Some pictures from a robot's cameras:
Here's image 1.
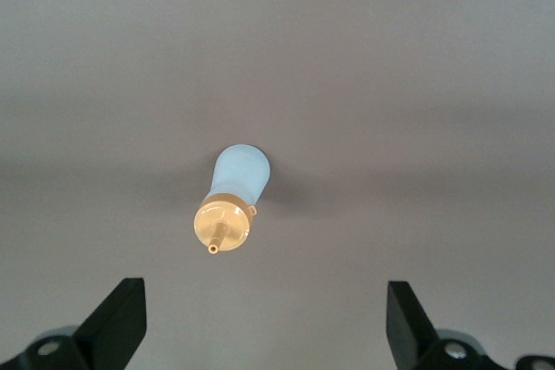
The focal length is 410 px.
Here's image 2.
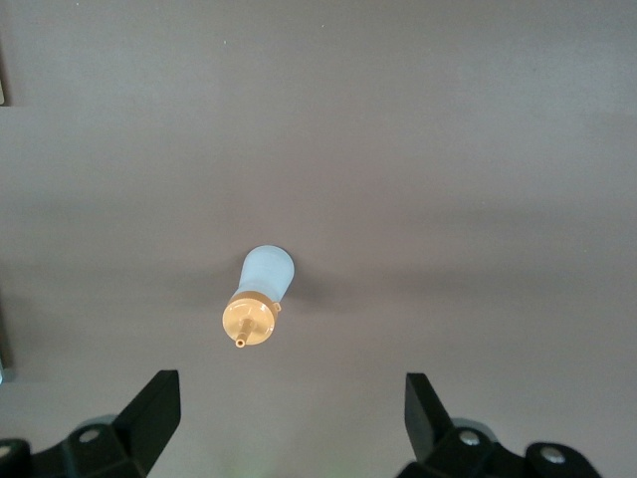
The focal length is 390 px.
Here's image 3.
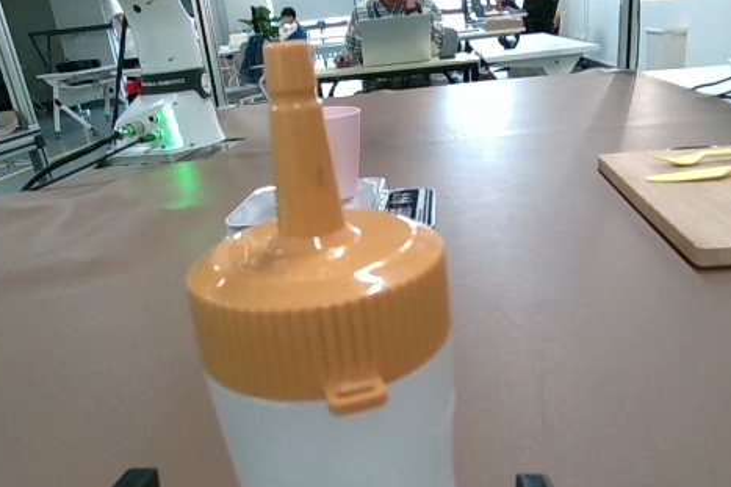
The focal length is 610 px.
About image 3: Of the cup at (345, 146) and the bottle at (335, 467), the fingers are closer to the bottle.
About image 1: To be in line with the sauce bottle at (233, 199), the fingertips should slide five centimetres to the left.
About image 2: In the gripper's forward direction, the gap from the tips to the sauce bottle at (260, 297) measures twenty-three centimetres.
